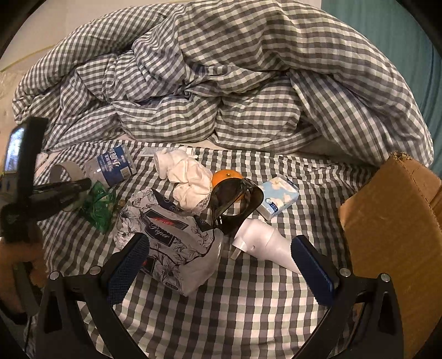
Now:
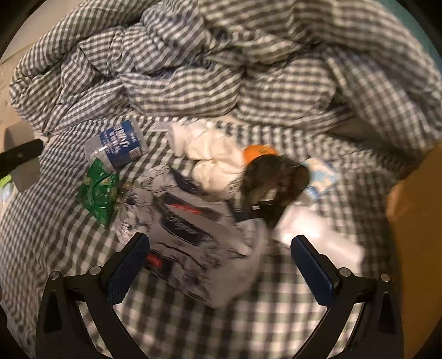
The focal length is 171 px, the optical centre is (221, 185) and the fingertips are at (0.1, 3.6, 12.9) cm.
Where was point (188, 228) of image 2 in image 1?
[163, 234]
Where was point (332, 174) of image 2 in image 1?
[294, 191]
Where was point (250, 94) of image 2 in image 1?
[225, 121]
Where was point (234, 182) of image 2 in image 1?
[204, 201]
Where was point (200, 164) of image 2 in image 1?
[179, 186]
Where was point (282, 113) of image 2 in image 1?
[253, 138]
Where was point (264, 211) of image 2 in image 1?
[228, 223]
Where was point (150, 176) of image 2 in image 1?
[139, 197]
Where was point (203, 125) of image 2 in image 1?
[183, 152]
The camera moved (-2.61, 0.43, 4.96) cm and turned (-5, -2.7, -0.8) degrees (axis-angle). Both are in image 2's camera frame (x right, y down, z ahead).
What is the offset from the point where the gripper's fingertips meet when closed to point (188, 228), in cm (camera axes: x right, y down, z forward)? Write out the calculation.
In image 1: (163, 234)
Lens distortion: too large to triangulate
Estimated depth ~ 11.5 cm
Right of the camera = (x - centre x) * depth / focal length = (188 - 221) * 11.5 / 171 = -2.2 cm
Down from the camera = (y - centre y) * depth / focal length = (228 - 185) * 11.5 / 171 = 2.9 cm
From the fingertips = (right, down, depth) - fingertips = (-2.2, 2.9, 11.5) - (0.1, 3.6, 12.9) = (-2.3, -0.7, -1.4) cm
Is that point where the fingertips would close? maybe
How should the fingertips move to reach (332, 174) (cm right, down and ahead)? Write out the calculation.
In image 1: (294, 191)
Lens distortion: too large to triangulate
Estimated depth ~ 19.9 cm
Right of the camera ~ 15.2 cm
Down from the camera ~ -1.4 cm
From the fingertips = (right, down, depth) - fingertips = (15.2, -1.4, 19.9) - (0.1, 3.6, 12.9) = (15.1, -5.0, 7.0) cm
Is that point where the fingertips would close? no
